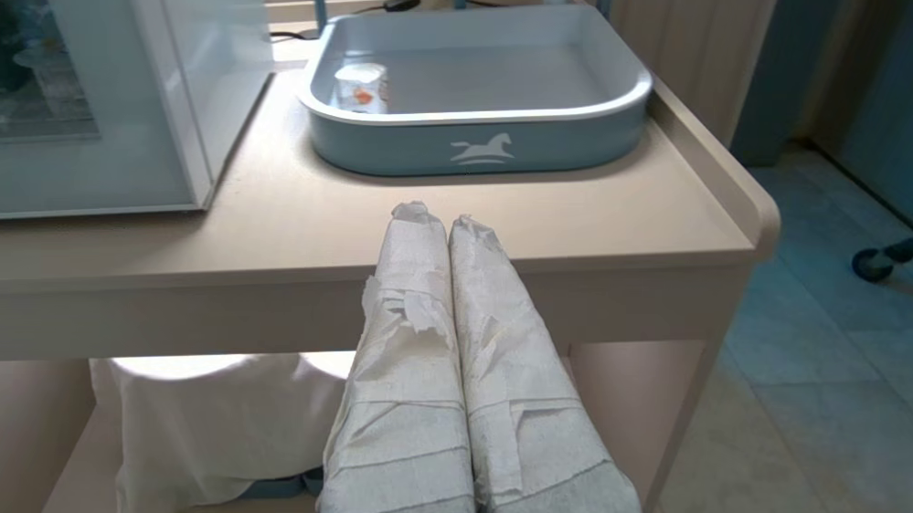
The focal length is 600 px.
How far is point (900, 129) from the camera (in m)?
1.85
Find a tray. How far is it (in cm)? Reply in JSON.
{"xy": [520, 84], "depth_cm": 70.7}
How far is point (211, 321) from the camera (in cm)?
50.2
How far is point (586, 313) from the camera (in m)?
0.49
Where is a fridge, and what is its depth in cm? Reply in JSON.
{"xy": [37, 75], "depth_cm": 44.2}
